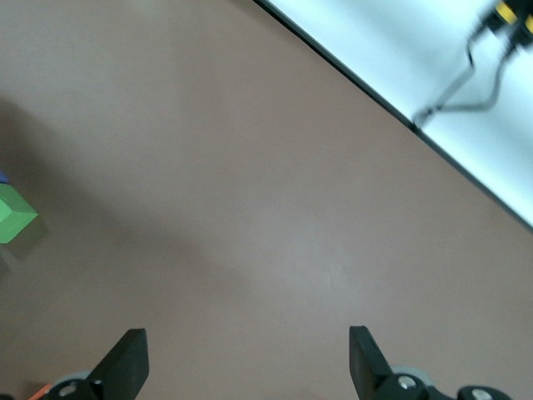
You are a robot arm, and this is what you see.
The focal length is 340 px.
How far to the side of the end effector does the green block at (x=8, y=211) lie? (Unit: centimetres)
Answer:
Left by 32.9 centimetres
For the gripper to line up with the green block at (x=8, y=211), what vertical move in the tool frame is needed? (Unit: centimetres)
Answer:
Up by 2.0 centimetres
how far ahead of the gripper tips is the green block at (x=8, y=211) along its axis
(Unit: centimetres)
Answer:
~28.6 centimetres
